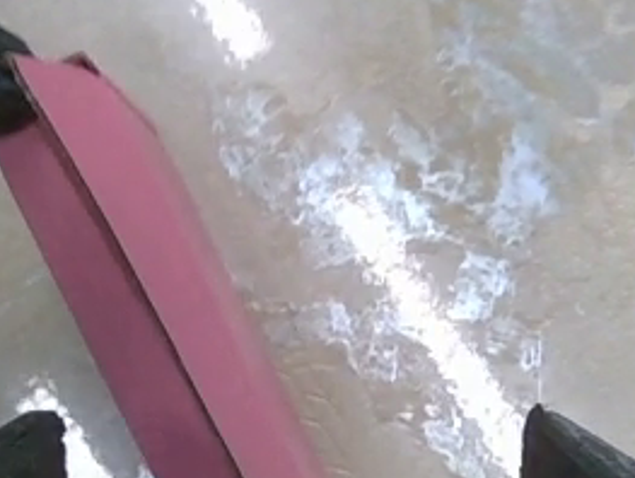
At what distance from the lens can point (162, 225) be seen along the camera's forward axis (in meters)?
0.179

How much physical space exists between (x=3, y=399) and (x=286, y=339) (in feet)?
0.262

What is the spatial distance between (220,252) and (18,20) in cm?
8.5

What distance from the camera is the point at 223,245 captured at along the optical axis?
0.264 m

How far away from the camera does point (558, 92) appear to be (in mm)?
273

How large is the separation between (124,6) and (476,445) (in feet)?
0.514

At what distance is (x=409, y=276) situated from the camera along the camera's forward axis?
26.7cm

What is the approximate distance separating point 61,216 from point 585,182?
15.5 cm

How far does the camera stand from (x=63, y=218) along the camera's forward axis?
17.9 cm

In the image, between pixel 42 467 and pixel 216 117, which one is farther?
pixel 216 117

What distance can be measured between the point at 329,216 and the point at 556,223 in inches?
2.52

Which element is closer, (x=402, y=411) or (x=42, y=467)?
(x=42, y=467)

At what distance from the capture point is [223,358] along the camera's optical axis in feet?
0.573

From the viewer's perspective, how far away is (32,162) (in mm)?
181

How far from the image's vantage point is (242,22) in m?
0.269

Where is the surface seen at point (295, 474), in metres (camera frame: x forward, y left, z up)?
(0.175, 0.004, -0.044)

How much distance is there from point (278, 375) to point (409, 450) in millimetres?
42

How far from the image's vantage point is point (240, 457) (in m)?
0.170

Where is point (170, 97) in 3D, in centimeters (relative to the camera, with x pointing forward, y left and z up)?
(26.6, 4.1, 3.9)

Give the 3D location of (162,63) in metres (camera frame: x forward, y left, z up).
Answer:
(0.267, 0.043, 0.048)
